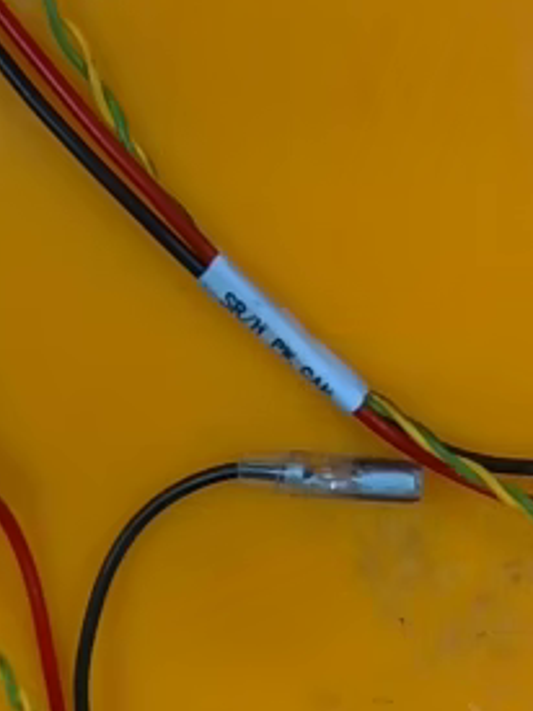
- For the log: distance between pixel column 316, row 355 and pixel column 404, row 120?
1) 13 mm
2) 125 mm
3) 59 mm
4) 28 mm
- 4
- Report the depth value at pixel column 404, row 120.
1) 118 mm
2) 199 mm
3) 336 mm
4) 70 mm
- 1
- How far is pixel column 16, row 425 from where the picture was taken?
1) 75 mm
2) 214 mm
3) 44 mm
4) 126 mm
- 4
- Camera distance of pixel column 316, row 355?
1) 56 mm
2) 27 mm
3) 119 mm
- 3
- Checking: how far is pixel column 479, row 575 from my camera right now?
1) 176 mm
2) 89 mm
3) 125 mm
4) 63 mm
- 3
